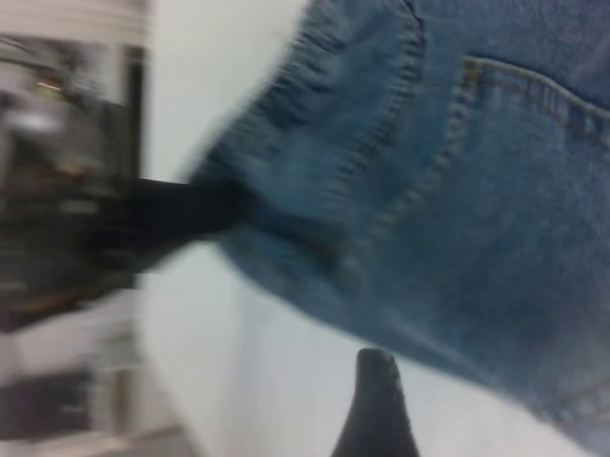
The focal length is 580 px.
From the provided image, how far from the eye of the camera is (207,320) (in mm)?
566

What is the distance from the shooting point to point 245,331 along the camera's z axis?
48.8 centimetres

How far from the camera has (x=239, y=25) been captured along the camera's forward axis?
486mm

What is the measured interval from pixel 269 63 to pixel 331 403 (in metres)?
0.252

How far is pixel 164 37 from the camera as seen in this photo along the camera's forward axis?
652 millimetres

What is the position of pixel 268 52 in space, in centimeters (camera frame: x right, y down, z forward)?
(-2.4, -13.8, 44.3)

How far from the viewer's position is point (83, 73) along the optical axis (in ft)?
5.429

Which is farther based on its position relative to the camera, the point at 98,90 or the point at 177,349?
the point at 98,90

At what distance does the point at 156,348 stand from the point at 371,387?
0.661m

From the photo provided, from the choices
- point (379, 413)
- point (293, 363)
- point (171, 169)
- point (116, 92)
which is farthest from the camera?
point (116, 92)

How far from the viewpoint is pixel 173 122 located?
63.5 centimetres

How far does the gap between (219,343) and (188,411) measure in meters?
0.147

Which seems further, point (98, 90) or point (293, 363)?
point (98, 90)

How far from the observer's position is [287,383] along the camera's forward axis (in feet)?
1.397

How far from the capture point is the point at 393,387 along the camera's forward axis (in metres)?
0.106

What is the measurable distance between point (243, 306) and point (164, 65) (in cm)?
31.8

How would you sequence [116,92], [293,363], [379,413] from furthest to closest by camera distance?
1. [116,92]
2. [293,363]
3. [379,413]

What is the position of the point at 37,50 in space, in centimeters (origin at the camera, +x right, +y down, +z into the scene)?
(-80.7, -56.5, 180.2)

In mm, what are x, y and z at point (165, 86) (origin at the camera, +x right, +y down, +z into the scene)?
(-152, -167, 658)

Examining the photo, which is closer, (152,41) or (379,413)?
(379,413)

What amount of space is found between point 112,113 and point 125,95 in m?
0.115

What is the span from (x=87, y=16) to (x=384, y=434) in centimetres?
81.1

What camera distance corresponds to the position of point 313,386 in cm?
39.3
